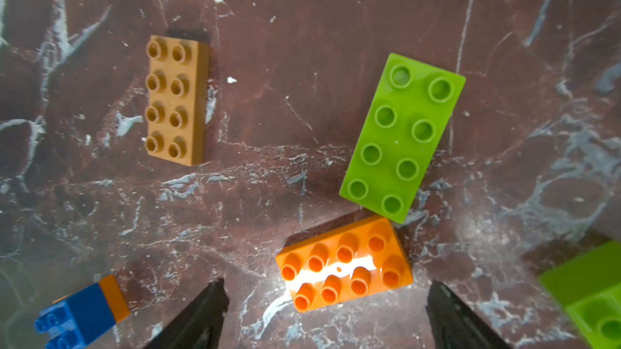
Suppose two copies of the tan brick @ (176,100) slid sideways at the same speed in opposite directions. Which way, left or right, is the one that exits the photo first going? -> left
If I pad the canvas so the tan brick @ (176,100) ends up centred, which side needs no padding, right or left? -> right
